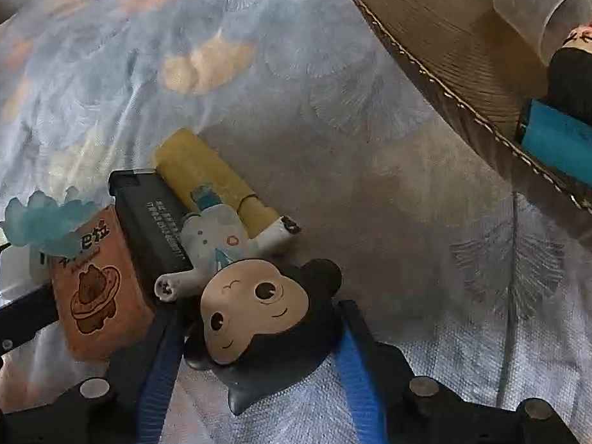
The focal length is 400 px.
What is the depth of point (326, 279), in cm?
11.5
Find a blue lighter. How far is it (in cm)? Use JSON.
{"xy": [549, 136], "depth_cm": 9.6}
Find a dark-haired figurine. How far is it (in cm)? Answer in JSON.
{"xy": [272, 324], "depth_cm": 9.7}
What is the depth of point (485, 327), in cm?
10.3
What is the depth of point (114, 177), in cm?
16.4
